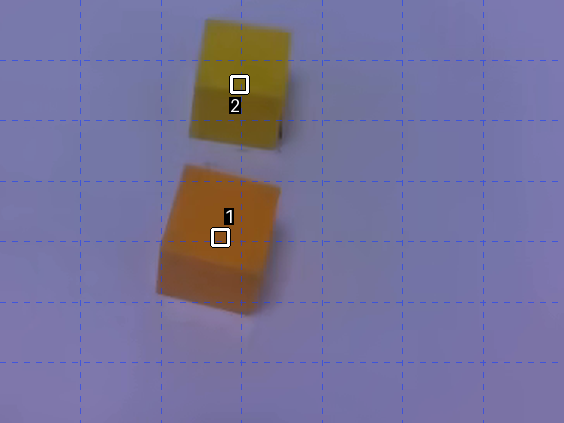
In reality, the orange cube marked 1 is forty-one millimetres wide.
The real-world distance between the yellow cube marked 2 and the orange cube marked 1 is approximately seventy-five millimetres.
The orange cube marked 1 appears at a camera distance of three hundred sixty-six millimetres.
